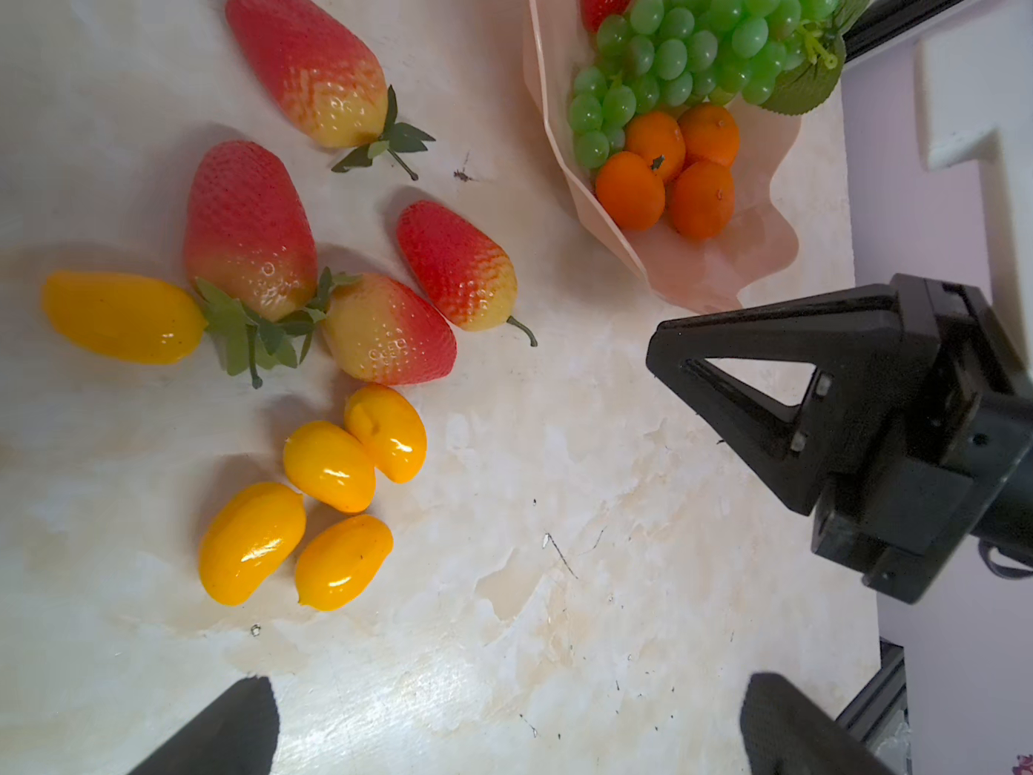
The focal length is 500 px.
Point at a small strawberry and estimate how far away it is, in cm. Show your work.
Location: (322, 76)
Opposite edges: (287, 115), (371, 52)
Apparent size = sqrt((371 - 287)^2 + (115 - 52)^2) = 105 px
Actual size ≈ 3.8 cm
Distance = focal length * actual size / apparent size = 500 * 3.8 / 105 = 18.1 cm
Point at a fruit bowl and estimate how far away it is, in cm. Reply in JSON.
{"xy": [698, 276], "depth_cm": 30.6}
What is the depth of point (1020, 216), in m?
0.122
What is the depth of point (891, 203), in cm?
63.2
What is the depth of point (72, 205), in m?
0.151
